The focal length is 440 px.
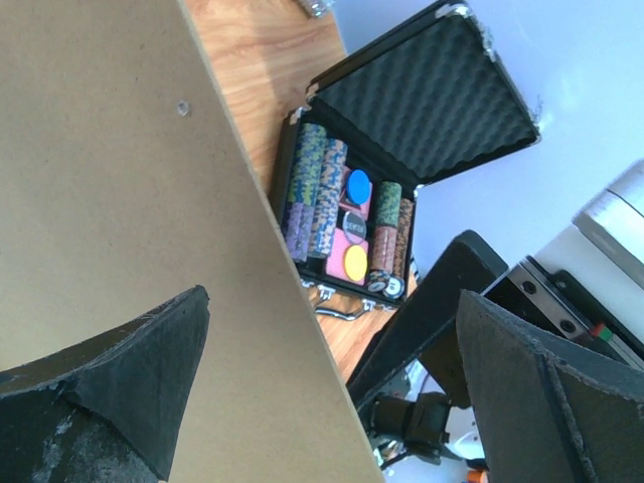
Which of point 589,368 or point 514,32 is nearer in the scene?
point 589,368

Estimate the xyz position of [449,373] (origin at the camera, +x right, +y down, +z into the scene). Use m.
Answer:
(0.065, 0.067, 0.218)

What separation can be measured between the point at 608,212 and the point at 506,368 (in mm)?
58

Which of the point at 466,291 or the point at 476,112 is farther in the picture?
the point at 476,112

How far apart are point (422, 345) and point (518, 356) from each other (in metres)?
0.085

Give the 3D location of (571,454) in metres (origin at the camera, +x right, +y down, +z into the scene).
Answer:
(0.045, 0.039, 0.076)

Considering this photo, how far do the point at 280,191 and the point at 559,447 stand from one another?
45.9cm

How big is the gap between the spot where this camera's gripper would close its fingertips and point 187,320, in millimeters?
47

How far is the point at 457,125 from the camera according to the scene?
605mm

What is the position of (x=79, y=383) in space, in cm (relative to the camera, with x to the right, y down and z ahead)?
(-4.1, 2.4, 7.5)

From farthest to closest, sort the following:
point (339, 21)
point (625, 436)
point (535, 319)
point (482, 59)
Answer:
point (339, 21) → point (482, 59) → point (535, 319) → point (625, 436)

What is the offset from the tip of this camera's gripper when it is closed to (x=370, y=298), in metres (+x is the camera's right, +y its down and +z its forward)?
(0.068, 0.063, 0.475)

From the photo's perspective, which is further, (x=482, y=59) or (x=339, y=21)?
(x=339, y=21)

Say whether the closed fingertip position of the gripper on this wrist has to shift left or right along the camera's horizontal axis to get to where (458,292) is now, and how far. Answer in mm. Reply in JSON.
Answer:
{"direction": "right", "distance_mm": 51}

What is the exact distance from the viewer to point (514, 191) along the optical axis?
27.38 inches

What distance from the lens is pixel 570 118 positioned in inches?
23.49

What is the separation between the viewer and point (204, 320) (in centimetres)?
14.7

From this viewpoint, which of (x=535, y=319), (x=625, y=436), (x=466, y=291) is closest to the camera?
(x=625, y=436)

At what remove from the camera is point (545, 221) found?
0.692m

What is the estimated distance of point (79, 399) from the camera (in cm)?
7.5

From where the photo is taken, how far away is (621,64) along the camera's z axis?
53.3cm

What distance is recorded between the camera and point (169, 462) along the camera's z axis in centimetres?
11.7

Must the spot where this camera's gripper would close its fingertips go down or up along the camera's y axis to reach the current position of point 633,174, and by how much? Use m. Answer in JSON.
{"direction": "up", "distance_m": 0.038}

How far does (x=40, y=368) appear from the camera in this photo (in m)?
0.081

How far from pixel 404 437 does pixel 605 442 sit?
606mm

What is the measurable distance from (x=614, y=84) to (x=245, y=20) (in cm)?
47.3

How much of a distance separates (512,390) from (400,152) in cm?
59.8
